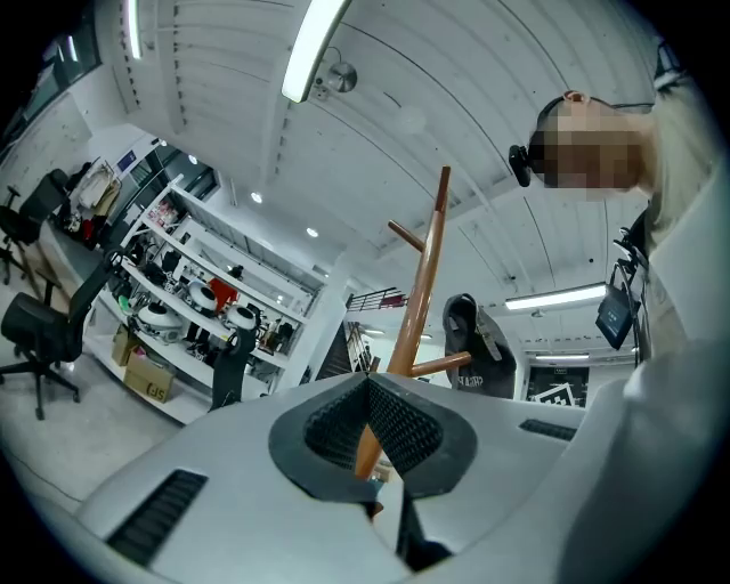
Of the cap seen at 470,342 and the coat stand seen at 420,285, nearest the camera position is the coat stand.
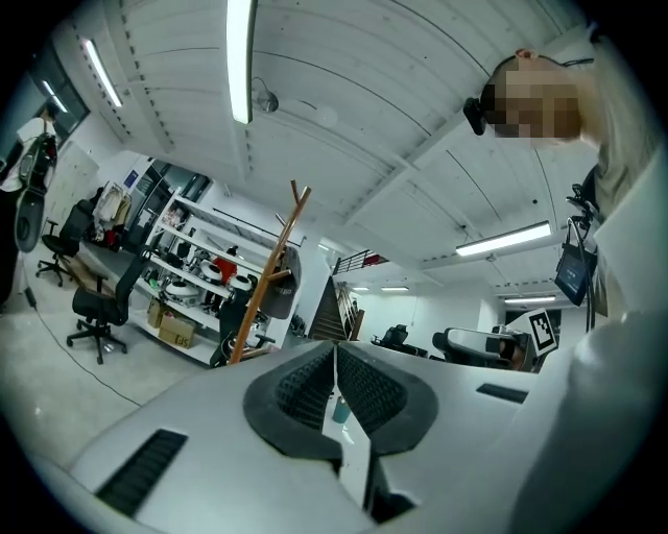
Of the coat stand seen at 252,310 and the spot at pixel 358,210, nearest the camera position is the coat stand seen at 252,310.
